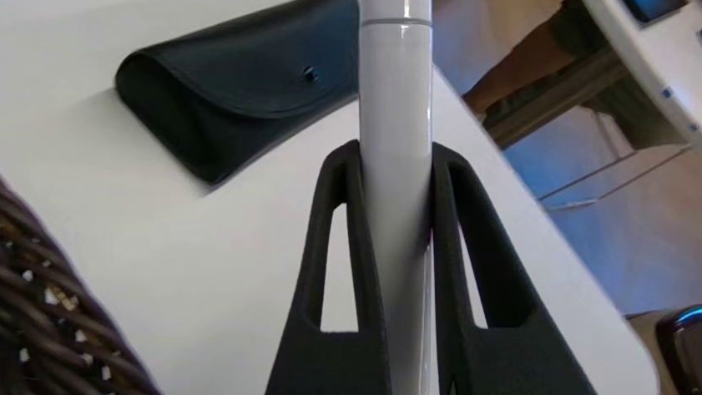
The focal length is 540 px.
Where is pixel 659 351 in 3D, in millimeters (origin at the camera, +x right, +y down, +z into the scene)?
(606, 304, 1050)

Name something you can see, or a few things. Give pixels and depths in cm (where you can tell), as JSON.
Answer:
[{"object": "black marker", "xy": [395, 128], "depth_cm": 11.4}, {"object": "black glasses case", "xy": [242, 79]}]

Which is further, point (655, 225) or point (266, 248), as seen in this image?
point (655, 225)

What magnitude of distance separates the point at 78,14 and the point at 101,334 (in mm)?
218

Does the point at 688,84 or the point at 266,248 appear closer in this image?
the point at 266,248

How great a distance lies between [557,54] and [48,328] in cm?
146.0

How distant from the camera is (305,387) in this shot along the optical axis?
0.073 metres

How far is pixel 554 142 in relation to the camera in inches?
90.26

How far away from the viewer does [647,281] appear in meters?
2.162

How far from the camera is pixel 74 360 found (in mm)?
124

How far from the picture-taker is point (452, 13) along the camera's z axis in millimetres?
2210

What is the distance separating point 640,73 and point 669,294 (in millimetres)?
1824

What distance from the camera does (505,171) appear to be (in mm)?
447

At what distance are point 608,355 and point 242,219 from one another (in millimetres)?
308

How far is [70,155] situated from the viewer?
24.6 centimetres

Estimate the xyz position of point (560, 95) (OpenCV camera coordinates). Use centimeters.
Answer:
(49.6, -24.2, 126.0)

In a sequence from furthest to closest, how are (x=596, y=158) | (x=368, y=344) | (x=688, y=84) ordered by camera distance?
1. (x=596, y=158)
2. (x=688, y=84)
3. (x=368, y=344)

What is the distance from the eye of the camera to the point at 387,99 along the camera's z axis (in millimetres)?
114
